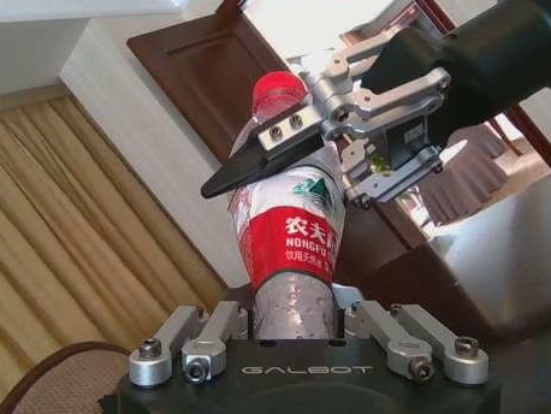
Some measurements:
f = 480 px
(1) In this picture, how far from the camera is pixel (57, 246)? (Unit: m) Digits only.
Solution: 2.44
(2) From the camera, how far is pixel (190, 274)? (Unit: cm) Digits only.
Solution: 294
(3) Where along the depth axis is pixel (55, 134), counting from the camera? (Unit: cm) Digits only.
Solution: 281
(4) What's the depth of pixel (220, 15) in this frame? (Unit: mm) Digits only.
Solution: 2660
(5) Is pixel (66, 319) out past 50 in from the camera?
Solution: Yep
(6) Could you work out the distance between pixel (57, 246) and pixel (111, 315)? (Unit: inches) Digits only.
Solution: 18
